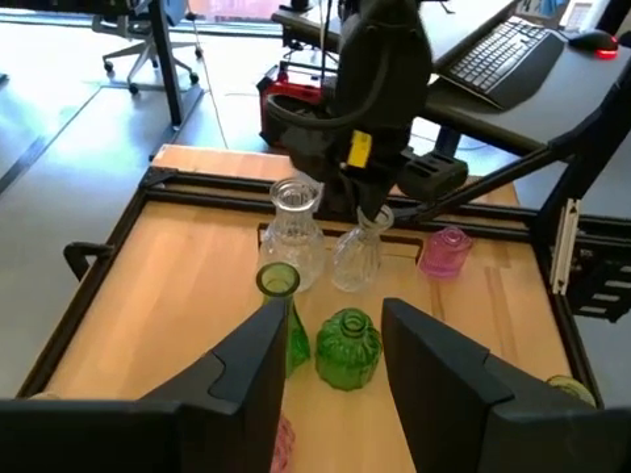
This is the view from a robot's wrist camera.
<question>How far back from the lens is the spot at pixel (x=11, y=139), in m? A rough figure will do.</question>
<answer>About 2.28 m</answer>
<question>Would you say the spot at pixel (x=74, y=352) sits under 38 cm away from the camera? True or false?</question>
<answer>False</answer>
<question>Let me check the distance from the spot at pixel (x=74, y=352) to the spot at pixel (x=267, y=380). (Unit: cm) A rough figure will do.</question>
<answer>About 62 cm</answer>
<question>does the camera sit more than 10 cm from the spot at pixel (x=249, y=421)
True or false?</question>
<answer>False</answer>
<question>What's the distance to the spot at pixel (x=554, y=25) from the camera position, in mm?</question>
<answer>About 1223 mm</answer>
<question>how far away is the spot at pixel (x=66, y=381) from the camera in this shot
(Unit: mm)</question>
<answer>About 550 mm</answer>
